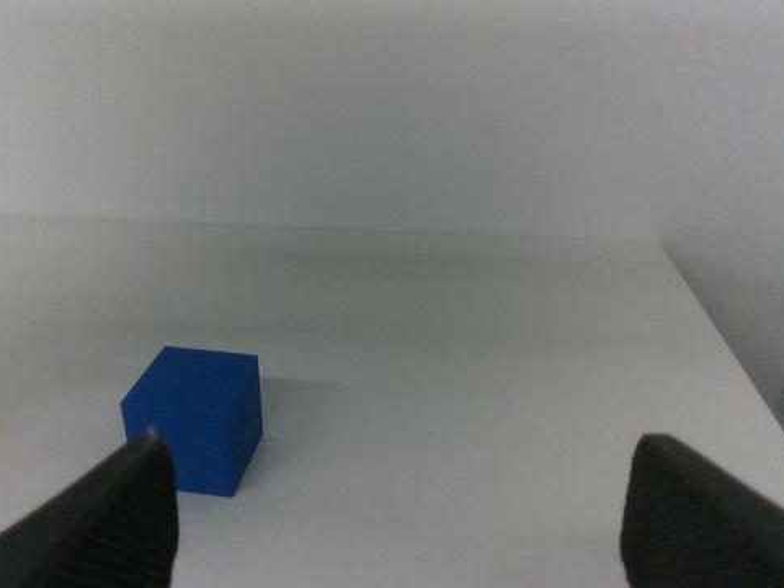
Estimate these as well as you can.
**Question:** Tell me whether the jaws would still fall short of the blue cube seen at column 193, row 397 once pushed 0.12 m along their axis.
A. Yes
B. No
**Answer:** A

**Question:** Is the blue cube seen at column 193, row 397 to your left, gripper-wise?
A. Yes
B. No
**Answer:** A

